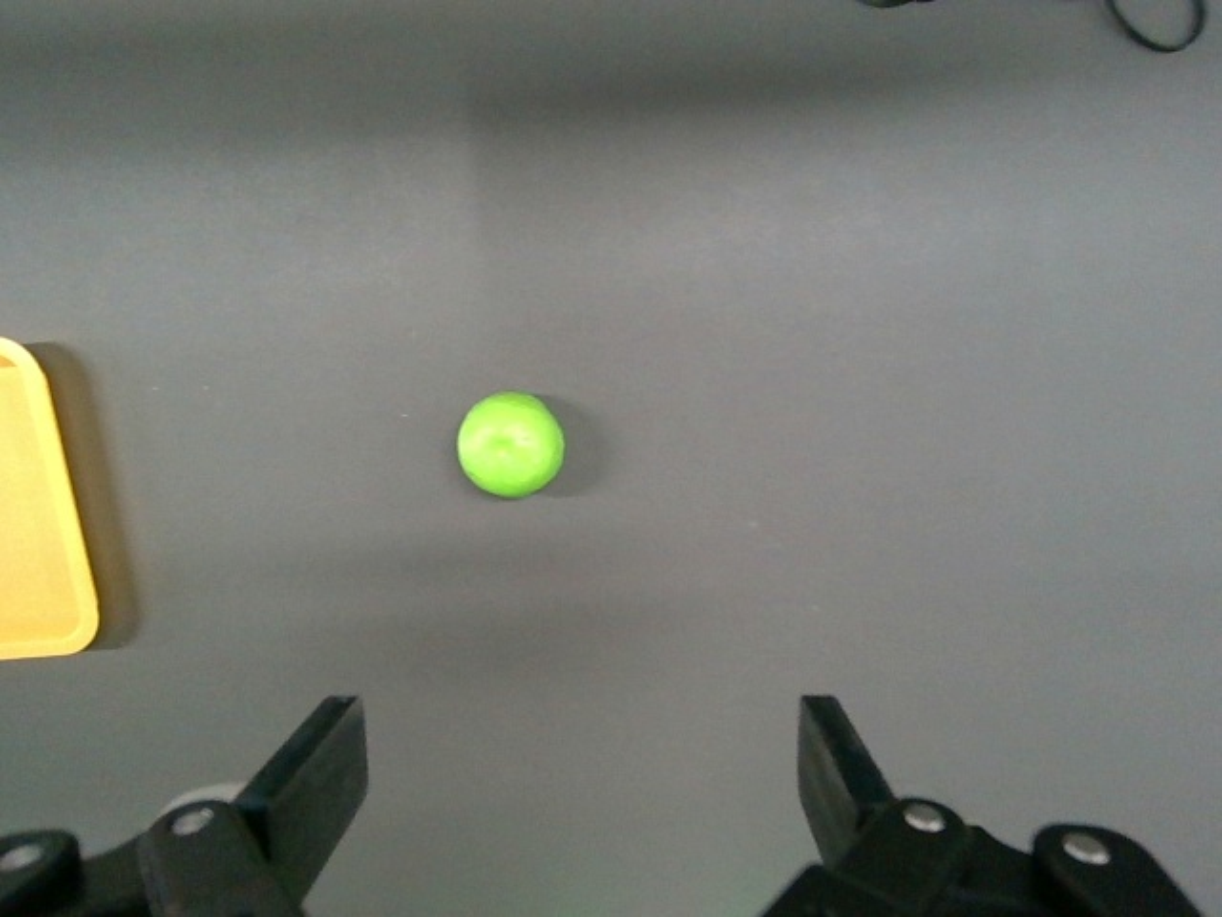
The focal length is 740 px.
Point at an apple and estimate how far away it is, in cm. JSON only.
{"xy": [510, 446], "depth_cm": 52.3}
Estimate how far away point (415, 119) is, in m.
0.55
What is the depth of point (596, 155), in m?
0.55
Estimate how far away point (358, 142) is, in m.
0.56
